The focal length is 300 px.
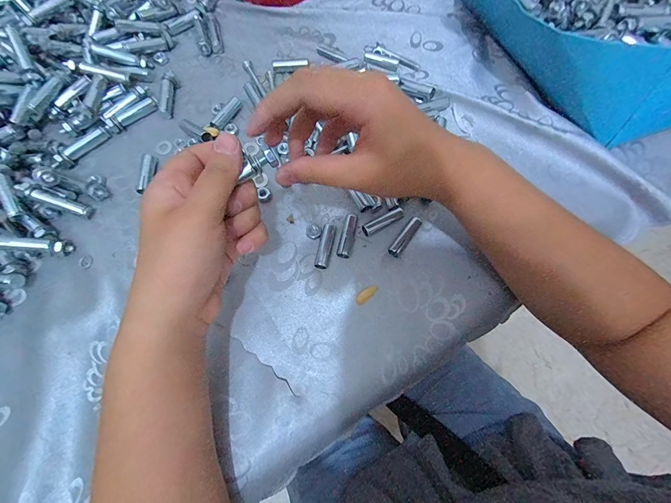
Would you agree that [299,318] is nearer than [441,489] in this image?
Yes

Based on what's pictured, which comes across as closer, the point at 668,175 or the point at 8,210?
the point at 8,210

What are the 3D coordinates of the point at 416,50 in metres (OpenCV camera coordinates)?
(0.095, -0.235, 0.352)

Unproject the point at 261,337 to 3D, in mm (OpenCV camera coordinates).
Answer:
(-60, 69, 242)

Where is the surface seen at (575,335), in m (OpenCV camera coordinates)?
(0.199, 0.070, 0.250)

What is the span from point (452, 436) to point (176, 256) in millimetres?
411

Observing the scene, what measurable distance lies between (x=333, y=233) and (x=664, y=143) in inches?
14.38

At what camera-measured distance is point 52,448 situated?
211mm

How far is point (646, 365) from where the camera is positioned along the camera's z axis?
0.225 metres

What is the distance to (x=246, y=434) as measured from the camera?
21.8cm

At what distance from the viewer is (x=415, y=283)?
0.856 ft

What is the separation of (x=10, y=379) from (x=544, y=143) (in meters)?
0.500

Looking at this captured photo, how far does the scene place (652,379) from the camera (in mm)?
223

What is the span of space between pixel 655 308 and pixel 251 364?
0.299 metres

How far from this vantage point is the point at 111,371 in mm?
159

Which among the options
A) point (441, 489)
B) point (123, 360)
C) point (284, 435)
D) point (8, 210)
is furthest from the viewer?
point (441, 489)

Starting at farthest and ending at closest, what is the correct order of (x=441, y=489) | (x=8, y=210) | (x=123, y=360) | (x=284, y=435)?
(x=441, y=489)
(x=8, y=210)
(x=284, y=435)
(x=123, y=360)

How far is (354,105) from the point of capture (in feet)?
0.520

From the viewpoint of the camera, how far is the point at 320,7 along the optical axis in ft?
1.193

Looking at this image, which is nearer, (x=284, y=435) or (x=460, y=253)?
(x=284, y=435)

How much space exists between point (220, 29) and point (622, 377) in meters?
0.519

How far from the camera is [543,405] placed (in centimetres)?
91.3

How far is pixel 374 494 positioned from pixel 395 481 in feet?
0.101
